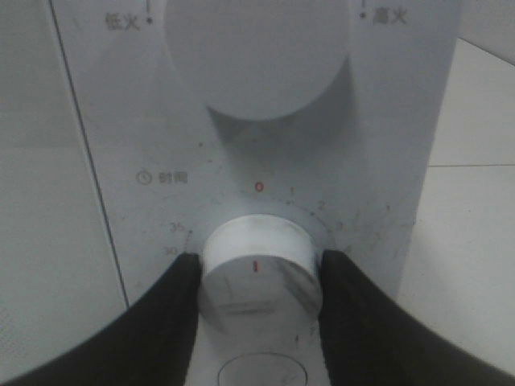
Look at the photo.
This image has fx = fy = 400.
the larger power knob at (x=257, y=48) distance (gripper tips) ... 7cm.
